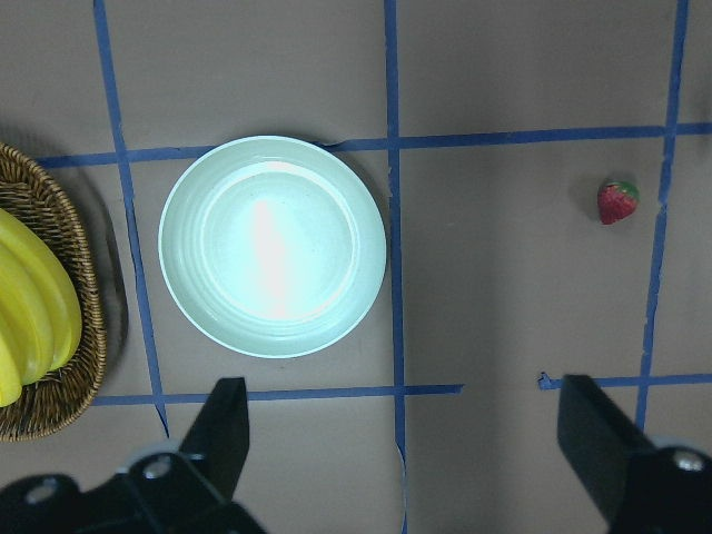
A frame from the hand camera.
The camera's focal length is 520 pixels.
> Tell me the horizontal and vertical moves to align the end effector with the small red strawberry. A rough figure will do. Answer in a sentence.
Depth aside, aligning with the small red strawberry needs a move of 19 cm right and 4 cm up.
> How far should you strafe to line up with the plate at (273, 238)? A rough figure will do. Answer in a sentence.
The left/right displacement of the plate relative to the tool tip is 10 cm left.
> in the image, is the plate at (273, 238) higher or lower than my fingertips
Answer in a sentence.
In the image, the plate at (273, 238) appears higher than the fingertips.
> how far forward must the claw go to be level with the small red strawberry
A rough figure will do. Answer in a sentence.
The fingertips would draw even with the small red strawberry after a forward move of 29 cm.
